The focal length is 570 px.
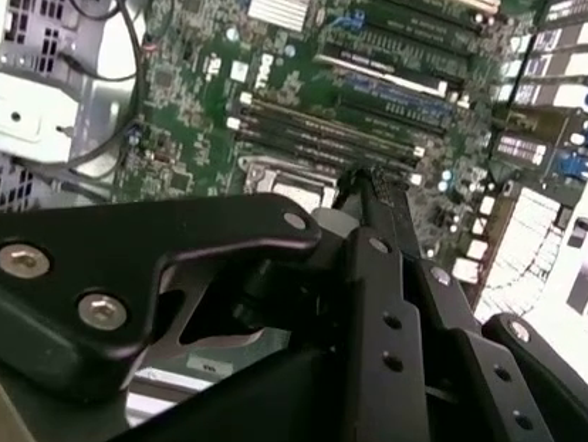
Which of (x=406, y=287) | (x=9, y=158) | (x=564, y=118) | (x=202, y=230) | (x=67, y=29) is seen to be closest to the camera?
(x=202, y=230)

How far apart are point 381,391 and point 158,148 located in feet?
1.332

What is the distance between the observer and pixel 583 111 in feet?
1.109

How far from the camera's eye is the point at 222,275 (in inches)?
4.21

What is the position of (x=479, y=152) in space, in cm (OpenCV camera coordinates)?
(15.3, -5.6, 45.6)

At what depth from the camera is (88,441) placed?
2.74 inches

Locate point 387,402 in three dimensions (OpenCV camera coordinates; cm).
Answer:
(1.3, 2.5, 7.4)

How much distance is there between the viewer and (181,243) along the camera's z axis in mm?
95

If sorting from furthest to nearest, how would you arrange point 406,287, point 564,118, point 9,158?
1. point 9,158
2. point 564,118
3. point 406,287

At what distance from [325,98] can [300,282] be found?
35.2cm

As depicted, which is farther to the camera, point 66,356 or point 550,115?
point 550,115

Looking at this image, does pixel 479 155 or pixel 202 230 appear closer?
pixel 202 230

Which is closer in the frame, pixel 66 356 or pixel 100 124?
pixel 66 356

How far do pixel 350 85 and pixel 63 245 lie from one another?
384 millimetres

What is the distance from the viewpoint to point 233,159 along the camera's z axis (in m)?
0.458

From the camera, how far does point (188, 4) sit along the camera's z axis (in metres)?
0.431

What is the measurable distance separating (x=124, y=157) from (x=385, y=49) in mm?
222

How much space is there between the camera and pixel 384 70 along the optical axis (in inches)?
17.30

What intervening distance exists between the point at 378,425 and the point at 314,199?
1.285 ft

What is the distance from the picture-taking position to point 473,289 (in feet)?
1.493

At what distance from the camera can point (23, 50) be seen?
1.291 ft

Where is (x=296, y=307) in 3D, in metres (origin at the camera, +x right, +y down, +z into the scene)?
(0.001, 0.018, 0.114)

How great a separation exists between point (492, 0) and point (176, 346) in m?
0.408
